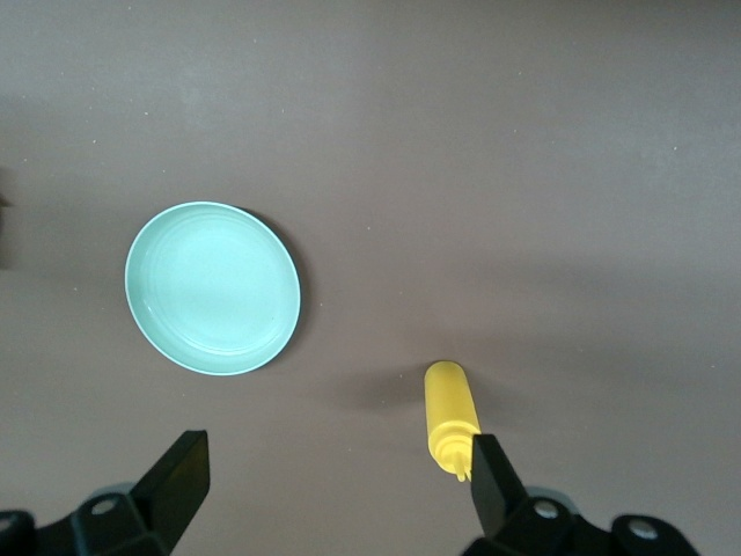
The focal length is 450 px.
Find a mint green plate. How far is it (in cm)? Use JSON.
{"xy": [212, 278], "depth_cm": 50.7}
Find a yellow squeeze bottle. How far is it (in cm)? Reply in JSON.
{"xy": [448, 402], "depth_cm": 39.6}
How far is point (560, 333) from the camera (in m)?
0.493
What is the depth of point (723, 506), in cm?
53.2
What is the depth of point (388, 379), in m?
0.525
